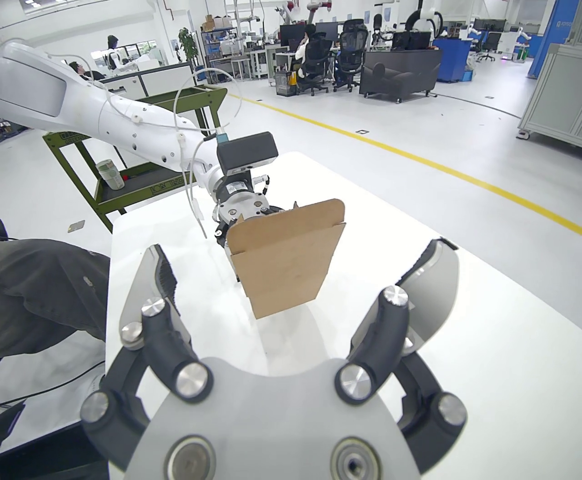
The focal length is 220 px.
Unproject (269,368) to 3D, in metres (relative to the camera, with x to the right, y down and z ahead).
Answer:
(-0.013, 0.179, 0.286)

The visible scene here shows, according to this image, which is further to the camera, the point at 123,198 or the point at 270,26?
the point at 270,26

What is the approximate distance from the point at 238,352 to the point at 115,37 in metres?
6.280

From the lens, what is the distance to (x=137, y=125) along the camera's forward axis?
0.334 meters

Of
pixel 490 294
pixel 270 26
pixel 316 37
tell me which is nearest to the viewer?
pixel 490 294

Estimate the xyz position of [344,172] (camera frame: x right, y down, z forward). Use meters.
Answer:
(0.549, -0.517, 1.837)

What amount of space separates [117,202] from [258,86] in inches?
212.59

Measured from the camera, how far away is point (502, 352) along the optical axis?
251mm

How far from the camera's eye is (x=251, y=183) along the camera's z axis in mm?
365

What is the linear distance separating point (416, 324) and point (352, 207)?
0.439 meters

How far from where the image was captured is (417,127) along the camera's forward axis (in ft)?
7.824

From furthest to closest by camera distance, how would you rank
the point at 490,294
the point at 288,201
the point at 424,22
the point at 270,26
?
the point at 270,26 → the point at 424,22 → the point at 288,201 → the point at 490,294

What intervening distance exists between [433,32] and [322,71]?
178.4 cm

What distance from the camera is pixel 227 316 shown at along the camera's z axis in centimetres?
34.8

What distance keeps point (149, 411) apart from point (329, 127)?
9.747ft

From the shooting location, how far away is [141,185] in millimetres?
1111

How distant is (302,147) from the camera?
2319mm

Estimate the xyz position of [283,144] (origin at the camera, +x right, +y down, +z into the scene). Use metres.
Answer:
(0.034, -1.001, 2.437)

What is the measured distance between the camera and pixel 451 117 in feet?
8.399

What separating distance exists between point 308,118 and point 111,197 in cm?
271.2

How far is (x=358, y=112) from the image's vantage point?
3004 mm

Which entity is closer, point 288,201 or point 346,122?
point 288,201

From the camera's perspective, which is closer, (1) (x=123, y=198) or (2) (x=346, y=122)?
(1) (x=123, y=198)
